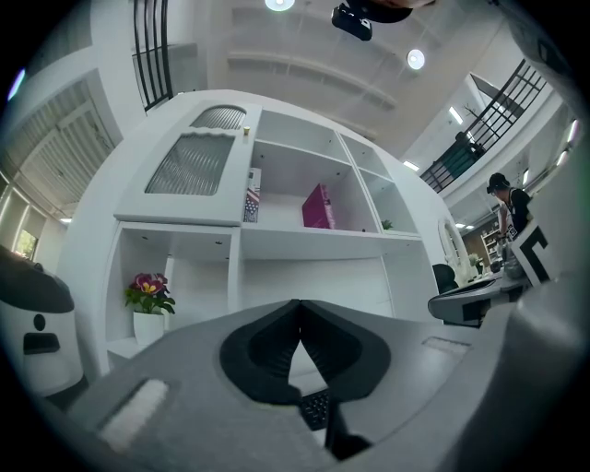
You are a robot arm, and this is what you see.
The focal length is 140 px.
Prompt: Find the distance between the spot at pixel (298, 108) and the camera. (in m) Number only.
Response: 1.340

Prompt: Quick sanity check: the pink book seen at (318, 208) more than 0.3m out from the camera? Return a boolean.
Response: true

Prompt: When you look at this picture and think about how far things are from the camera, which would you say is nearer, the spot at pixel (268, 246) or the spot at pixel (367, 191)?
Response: spot at pixel (268, 246)

